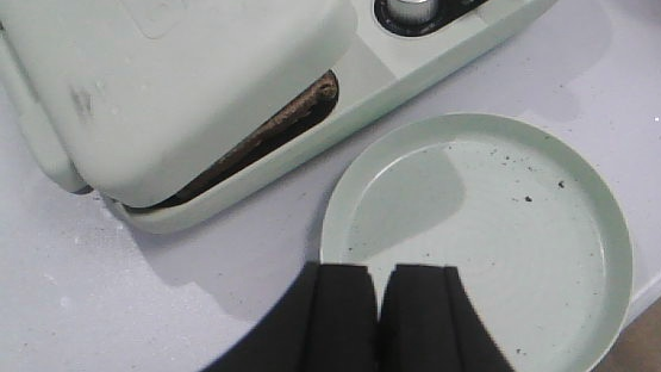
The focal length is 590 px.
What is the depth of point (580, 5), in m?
0.456
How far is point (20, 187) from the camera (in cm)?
40.5
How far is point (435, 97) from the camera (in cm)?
42.4
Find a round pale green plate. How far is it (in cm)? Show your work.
Location: (482, 194)
Opposite edges: (364, 152), (625, 317)
Size in pixels = √((625 - 364)² + (317 - 152)²) = 309 px
Actual size ≈ 18.3 cm
Depth = focal length · actual size / size in pixels = 590 · 18.3 / 309 = 34.9 cm
